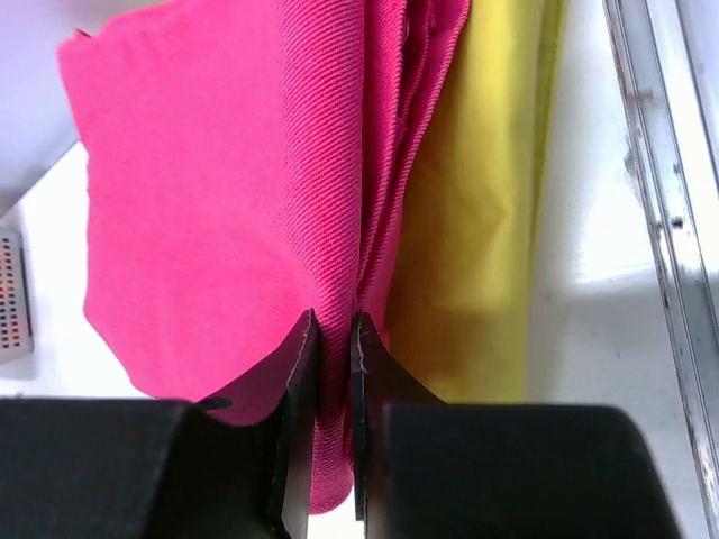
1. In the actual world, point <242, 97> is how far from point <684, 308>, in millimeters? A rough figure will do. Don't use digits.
two hundred twenty-one millimetres
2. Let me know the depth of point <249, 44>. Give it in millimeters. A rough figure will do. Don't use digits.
two hundred eighteen millimetres
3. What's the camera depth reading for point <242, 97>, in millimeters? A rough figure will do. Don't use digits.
two hundred thirty millimetres
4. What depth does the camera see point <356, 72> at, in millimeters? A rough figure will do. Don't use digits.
one hundred thirty-three millimetres
